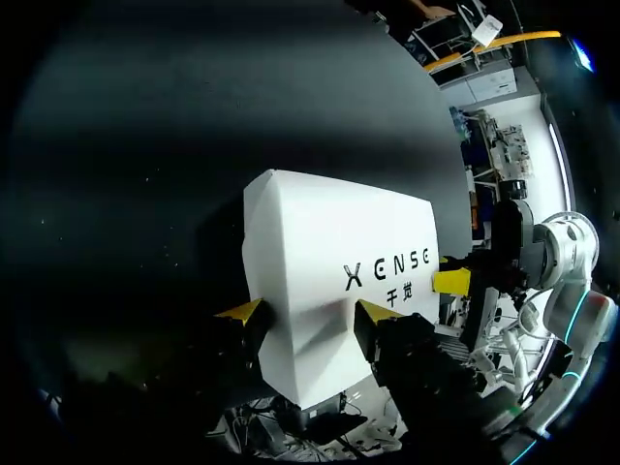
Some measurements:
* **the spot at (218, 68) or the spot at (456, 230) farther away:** spot at (456, 230)
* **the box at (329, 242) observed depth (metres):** 0.11
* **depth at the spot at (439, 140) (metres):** 0.37
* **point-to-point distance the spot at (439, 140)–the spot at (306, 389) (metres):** 0.50
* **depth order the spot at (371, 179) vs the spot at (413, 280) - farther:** spot at (371, 179)
